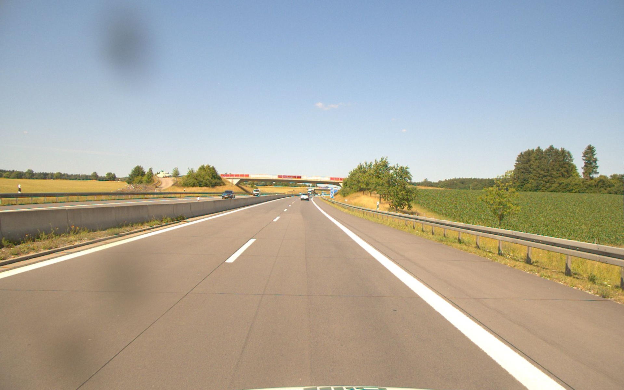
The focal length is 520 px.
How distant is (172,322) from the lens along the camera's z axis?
243 inches

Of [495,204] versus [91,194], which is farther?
[91,194]

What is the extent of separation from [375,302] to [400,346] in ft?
6.93

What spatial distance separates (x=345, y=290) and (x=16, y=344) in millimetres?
4711

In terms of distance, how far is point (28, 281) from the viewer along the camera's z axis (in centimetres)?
873

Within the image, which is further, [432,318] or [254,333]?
[432,318]

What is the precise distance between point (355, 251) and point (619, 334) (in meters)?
8.76

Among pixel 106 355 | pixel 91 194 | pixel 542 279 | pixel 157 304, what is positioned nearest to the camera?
pixel 106 355

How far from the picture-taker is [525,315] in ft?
22.6

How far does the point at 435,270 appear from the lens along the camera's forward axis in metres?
11.1

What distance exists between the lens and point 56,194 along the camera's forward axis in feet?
136

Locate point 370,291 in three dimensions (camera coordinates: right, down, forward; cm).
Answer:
(85, 152, 842)

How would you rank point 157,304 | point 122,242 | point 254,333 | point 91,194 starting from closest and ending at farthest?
1. point 254,333
2. point 157,304
3. point 122,242
4. point 91,194

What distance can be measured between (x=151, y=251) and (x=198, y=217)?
51.7ft

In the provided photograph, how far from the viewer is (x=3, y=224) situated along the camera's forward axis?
13116mm

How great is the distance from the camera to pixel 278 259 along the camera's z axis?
12465 millimetres

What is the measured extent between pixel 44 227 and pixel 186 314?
10.5m

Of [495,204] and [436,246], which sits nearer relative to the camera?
[436,246]

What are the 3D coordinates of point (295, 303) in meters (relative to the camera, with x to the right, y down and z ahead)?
(-0.31, 1.50, 7.40)

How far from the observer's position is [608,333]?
6025 mm

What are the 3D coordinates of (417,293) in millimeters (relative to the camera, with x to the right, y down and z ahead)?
(1606, 1553, 8394)

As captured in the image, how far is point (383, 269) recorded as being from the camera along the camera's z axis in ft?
36.3

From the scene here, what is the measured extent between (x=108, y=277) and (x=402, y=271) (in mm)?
5598
